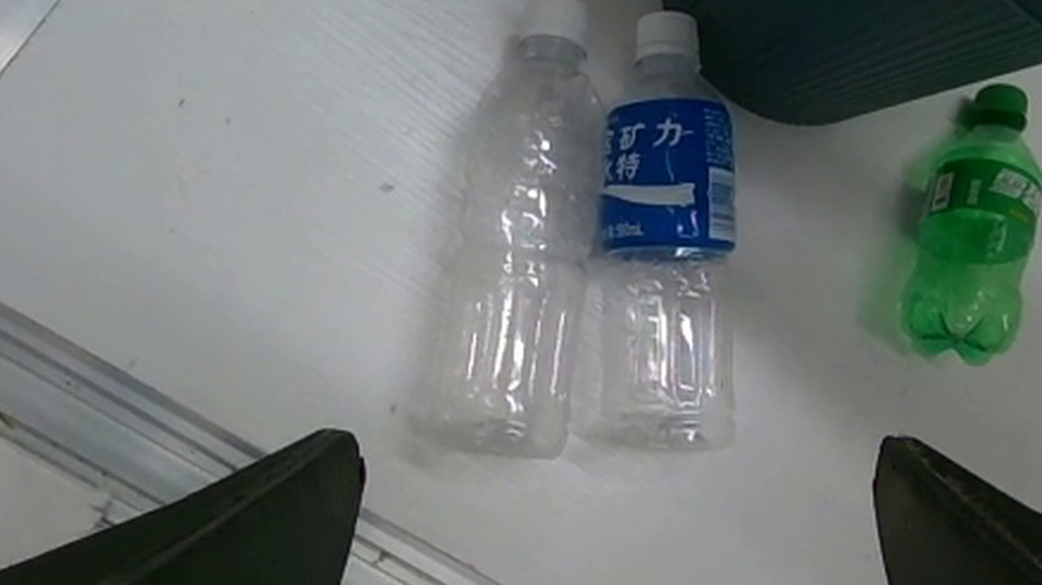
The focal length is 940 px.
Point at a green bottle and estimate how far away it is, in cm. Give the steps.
Location: (962, 303)
Edges: (927, 213), (1032, 231)
Size in pixels = √((1032 - 927)² + (231 - 213)²) = 107 px
Actual size ≈ 5.5 cm
Distance = focal length × actual size / size in pixels = 940 × 5.5 / 107 = 48.3 cm
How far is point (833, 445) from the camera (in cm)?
51.7
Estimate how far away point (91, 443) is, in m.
0.40
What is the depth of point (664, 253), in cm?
42.9
